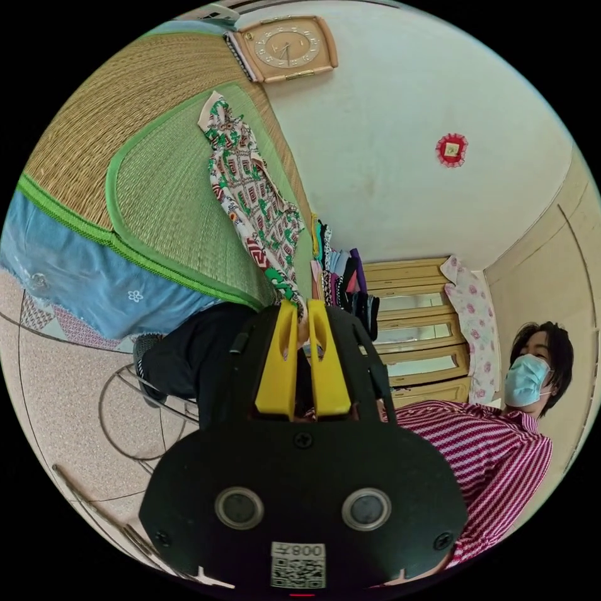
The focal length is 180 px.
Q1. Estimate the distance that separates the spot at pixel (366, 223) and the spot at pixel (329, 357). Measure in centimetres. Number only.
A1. 163.4

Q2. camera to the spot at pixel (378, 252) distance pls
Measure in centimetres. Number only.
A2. 184.9

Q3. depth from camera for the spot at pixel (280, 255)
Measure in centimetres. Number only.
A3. 63.4

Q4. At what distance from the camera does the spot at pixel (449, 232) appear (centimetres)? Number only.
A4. 135.2

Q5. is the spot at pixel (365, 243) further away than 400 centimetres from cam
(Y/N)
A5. N

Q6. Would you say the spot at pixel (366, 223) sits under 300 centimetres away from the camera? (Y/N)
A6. Y

